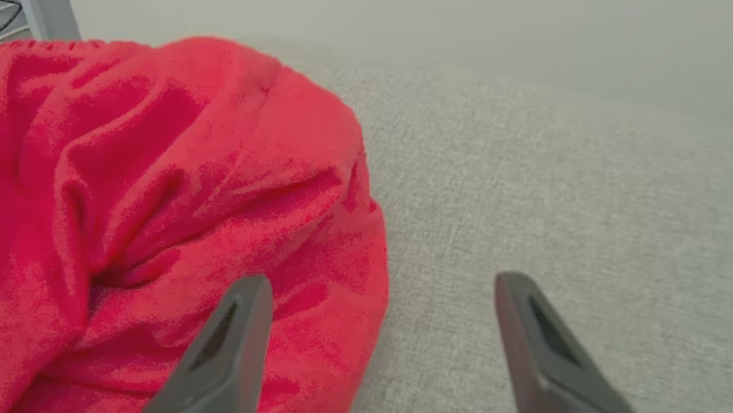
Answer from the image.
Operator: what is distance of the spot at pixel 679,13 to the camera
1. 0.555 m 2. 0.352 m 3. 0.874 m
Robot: 1
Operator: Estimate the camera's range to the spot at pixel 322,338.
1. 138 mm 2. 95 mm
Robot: 1
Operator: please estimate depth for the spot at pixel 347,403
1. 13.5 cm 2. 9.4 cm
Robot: 1
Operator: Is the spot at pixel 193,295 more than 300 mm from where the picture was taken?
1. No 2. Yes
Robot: 1
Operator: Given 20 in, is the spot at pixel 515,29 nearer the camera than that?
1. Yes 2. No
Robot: 2
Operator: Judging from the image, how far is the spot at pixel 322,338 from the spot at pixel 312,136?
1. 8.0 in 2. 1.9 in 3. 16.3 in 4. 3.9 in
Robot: 2
